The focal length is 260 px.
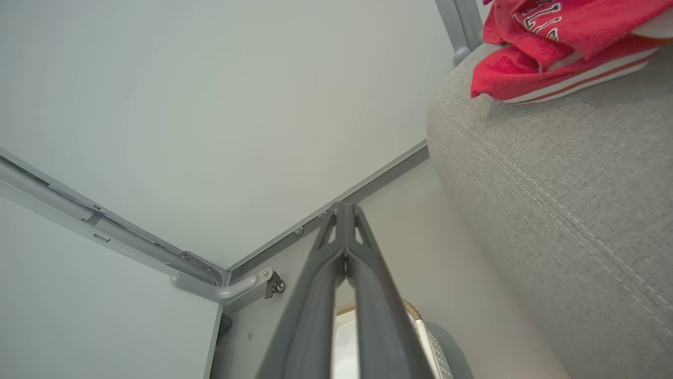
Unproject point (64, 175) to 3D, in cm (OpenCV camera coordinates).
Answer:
(-68.3, -3.4, 61.5)

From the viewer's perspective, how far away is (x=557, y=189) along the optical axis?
0.183m

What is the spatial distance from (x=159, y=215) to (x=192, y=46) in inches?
19.18

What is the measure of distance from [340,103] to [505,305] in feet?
1.731

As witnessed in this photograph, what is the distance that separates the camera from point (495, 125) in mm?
249

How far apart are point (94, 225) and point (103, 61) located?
418mm

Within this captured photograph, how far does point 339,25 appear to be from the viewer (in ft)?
1.723

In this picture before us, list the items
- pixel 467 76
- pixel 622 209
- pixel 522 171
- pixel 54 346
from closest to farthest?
pixel 622 209 < pixel 522 171 < pixel 467 76 < pixel 54 346

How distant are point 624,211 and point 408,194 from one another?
0.581m

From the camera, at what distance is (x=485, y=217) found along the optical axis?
10.37 inches

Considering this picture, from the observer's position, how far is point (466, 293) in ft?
1.581

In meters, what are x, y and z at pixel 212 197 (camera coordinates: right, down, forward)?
(-0.350, 0.024, 0.727)

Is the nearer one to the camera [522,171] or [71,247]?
[522,171]

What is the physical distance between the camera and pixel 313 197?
77.9 cm

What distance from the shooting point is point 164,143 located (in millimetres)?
615

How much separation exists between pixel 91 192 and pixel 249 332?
0.586 metres

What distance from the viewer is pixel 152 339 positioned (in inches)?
23.37

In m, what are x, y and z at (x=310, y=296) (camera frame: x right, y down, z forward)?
(-0.006, 0.027, 0.064)

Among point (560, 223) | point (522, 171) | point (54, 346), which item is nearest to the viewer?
point (560, 223)

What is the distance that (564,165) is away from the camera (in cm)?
18.2

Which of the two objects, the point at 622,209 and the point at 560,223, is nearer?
the point at 622,209

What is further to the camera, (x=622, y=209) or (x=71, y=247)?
(x=71, y=247)

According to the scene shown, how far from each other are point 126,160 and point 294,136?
42.1 centimetres
